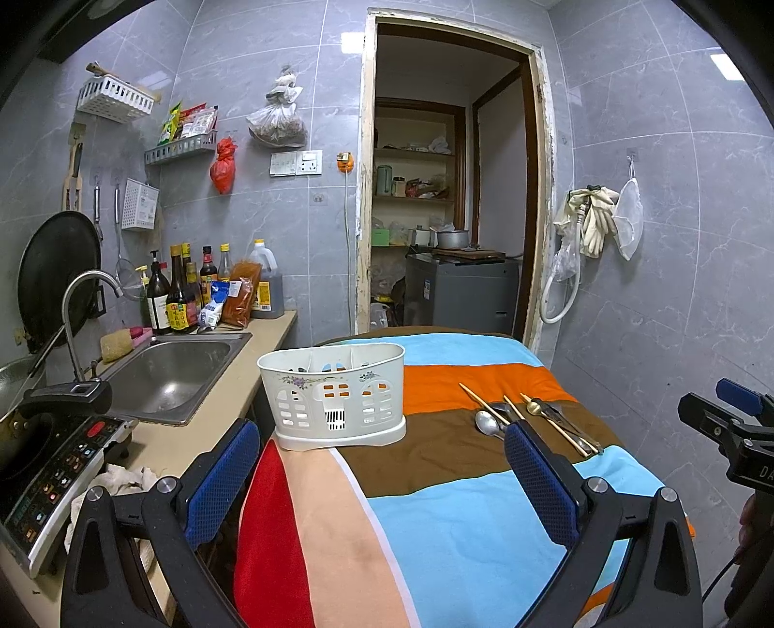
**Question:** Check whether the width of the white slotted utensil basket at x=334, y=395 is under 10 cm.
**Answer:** no

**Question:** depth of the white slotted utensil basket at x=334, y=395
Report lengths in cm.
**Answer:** 35.2 cm

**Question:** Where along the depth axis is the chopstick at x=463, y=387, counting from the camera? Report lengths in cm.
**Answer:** 53.1 cm

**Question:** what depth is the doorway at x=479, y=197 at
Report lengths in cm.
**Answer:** 191.8 cm

